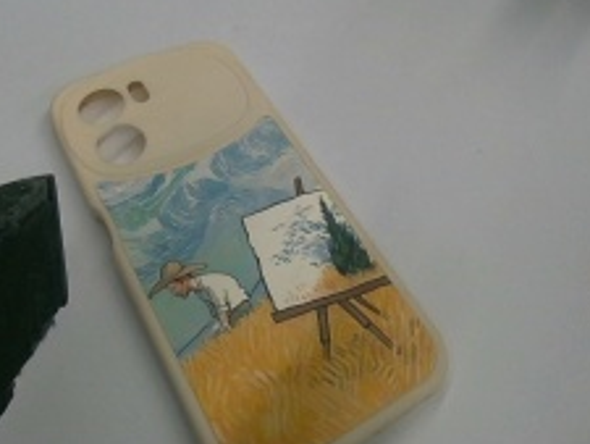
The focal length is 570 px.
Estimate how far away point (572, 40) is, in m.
0.300
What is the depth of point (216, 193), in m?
0.214
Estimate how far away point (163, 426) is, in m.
0.174
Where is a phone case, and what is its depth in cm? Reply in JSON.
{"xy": [297, 340], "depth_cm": 18.4}
